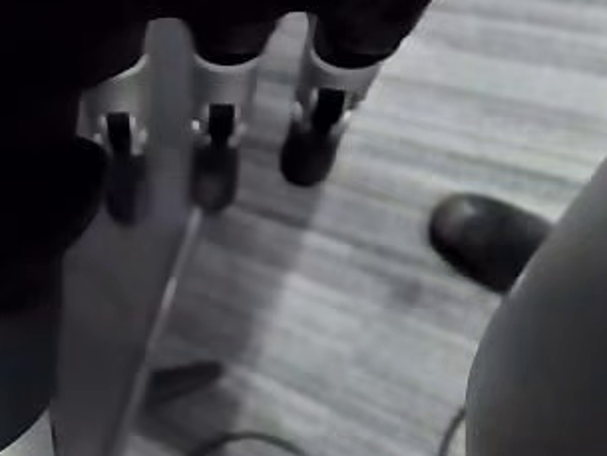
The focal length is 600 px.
Q1. If I'm looking through this camera, how far away is pixel (361, 371)? No need to be exact. Reply in plain English.
A1. Close to 60 cm.

Q2. For this photo, is pixel (299, 445) or pixel (568, 339) closer to the camera? Reply in plain English.
A2. Pixel (568, 339) is in front.

Q3. I need the actual distance from pixel (345, 347) to pixel (269, 194), not the on-screen one. No need to be exact. Reply in plain English.
A3. roughly 17 cm

Q4. Which is farther away in this picture, pixel (269, 194) or pixel (604, 273)? Reply in plain English.
A4. Pixel (269, 194) is more distant.

Q5. Estimate the distance between the camera and pixel (345, 347). No need to be exact. Reply in plain English.
A5. Close to 61 cm.

Q6. What distance is there between pixel (406, 90) and pixel (604, 273)? No need to be exact. Reply in plain English.
A6. Somewhere around 47 cm.

